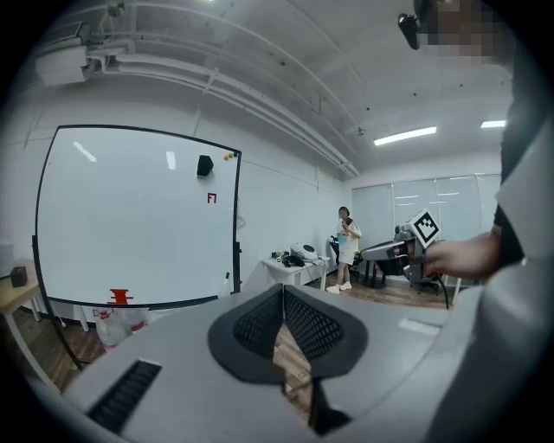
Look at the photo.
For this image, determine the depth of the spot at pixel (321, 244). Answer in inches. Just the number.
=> 111.4
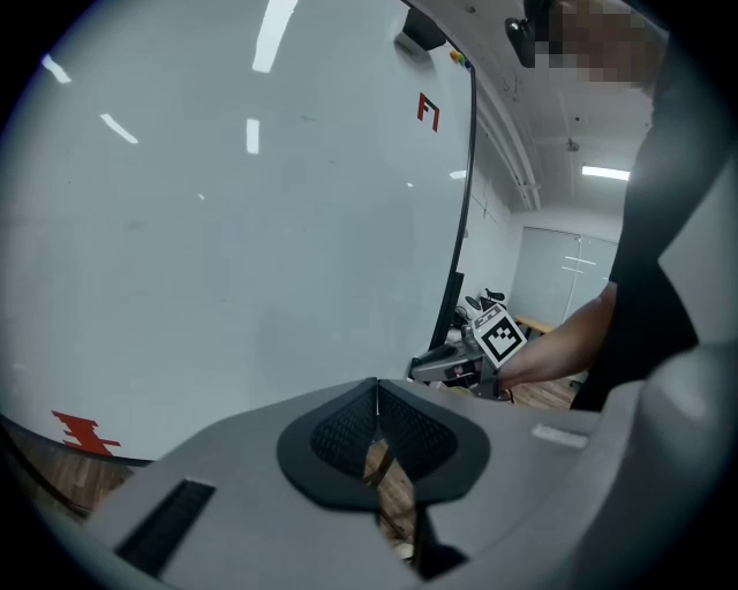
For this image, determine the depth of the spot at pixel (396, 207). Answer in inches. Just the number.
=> 8.3
